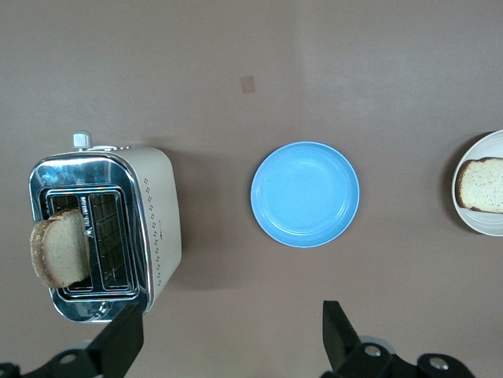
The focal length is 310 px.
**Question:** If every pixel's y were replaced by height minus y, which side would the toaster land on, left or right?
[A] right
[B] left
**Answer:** B

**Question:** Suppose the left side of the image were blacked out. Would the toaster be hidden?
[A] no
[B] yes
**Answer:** B

